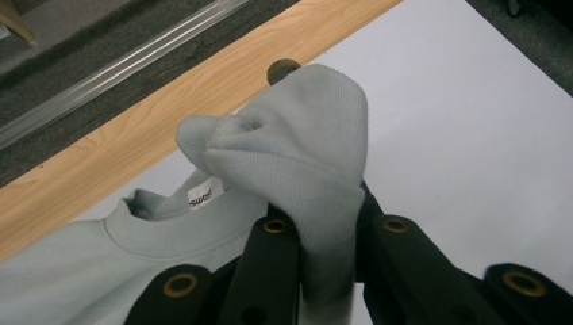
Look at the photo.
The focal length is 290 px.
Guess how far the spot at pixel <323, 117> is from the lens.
3.7 inches
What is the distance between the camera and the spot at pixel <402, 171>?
13.0 inches
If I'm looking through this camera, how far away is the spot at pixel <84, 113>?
42.1 inches
